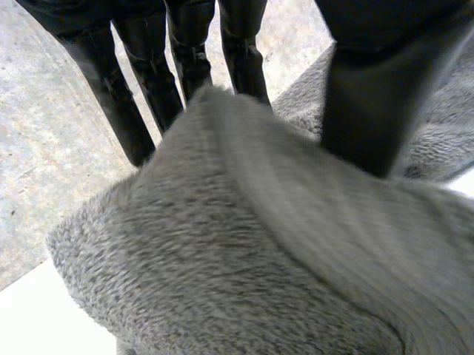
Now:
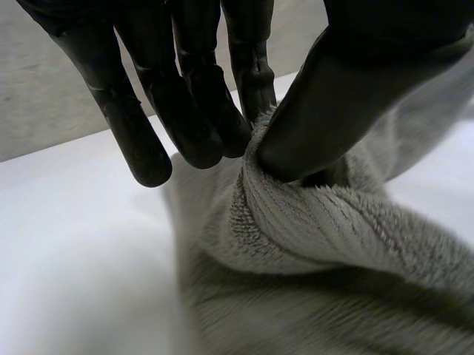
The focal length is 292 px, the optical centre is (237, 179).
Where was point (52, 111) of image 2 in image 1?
[59, 209]
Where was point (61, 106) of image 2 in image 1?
[67, 201]
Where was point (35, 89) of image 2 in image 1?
[36, 193]
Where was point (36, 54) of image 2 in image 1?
[28, 159]
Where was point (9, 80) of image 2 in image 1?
[9, 194]
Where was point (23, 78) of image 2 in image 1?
[22, 187]
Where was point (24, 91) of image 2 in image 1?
[26, 199]
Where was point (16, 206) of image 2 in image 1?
out of view
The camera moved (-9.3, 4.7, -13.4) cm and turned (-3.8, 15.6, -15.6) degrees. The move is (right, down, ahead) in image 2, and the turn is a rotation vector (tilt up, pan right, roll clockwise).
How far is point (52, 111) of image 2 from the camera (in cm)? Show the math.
In image 1: (59, 209)
Lens distortion: small
With the camera's turn undone = (59, 209) rotated by (3.8, -15.6, 15.6) degrees = (-74, 121)
Parallax in x = -74 − 52 = -126 px
Pixels from centre = -74 − 237 = -311 px
Depth = (focal length × move right − pixels from centre × move ahead) ÷ parallax = (292 × (-9.3) − (-311) × (-13.4)) ÷ (-126) = (-2715.6 − 4167.4) ÷ (-126) = -6883 ÷ (-126) = 54.6 cm
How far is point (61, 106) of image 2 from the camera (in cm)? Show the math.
In image 1: (67, 201)
Lens distortion: small
With the camera's turn undone = (67, 201) rotated by (3.8, -15.6, 15.6) degrees = (-60, 114)
Parallax in x = -60 − 61 = -121 px
Pixels from centre = -60 − 237 = -297 px
Depth = (focal length × move right − pixels from centre × move ahead) ÷ parallax = (292 × (-9.3) − (-297) × (-13.4)) ÷ (-121) = (-2715.6 − 3979.8) ÷ (-121) = -6695.4 ÷ (-121) = 55.3 cm
